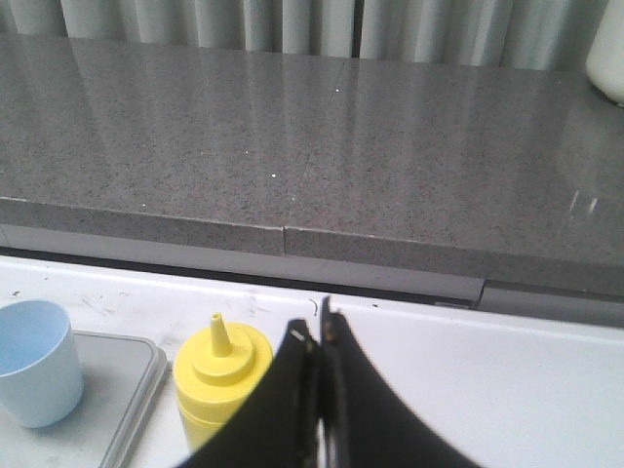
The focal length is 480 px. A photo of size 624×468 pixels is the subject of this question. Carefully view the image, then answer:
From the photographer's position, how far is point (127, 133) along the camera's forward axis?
709 mm

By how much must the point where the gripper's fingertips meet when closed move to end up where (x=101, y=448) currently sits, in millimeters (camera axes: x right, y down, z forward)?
(-164, 143, 261)

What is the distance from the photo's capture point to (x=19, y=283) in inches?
23.00

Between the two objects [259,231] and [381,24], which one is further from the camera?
[381,24]

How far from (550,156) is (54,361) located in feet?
2.134

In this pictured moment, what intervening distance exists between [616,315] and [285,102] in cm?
56.6

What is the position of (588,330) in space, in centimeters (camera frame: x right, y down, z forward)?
(31.1, 11.9, 54.0)

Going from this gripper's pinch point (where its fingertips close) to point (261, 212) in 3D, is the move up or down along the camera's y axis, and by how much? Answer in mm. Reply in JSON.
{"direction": "up", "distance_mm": 44}

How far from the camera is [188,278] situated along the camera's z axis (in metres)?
0.598

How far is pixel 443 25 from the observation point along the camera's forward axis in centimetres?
100.6

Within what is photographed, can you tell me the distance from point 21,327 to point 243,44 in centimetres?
87.9

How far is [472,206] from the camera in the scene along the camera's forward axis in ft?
1.875

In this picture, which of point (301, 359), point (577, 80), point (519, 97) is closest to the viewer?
point (301, 359)

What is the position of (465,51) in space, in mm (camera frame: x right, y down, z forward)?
(336, -368, 1038)

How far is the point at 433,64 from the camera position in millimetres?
1015

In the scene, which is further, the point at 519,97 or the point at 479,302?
the point at 519,97

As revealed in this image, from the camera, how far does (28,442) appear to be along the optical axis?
0.379 m

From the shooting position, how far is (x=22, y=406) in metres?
0.355

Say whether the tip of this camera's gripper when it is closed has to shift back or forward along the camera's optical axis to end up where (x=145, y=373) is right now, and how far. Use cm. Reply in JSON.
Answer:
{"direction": "forward", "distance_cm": 31.8}

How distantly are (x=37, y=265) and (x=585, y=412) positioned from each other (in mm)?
633

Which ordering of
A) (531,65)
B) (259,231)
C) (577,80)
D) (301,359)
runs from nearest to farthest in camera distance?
1. (301,359)
2. (259,231)
3. (577,80)
4. (531,65)

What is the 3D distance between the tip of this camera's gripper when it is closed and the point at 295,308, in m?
0.448

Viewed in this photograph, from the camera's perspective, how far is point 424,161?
0.663m

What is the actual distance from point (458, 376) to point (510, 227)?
17.5 centimetres

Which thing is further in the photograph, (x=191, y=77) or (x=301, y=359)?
(x=191, y=77)

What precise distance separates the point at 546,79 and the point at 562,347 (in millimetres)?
632

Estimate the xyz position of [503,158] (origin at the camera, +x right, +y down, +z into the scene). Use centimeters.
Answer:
(27.1, -9.0, 67.4)
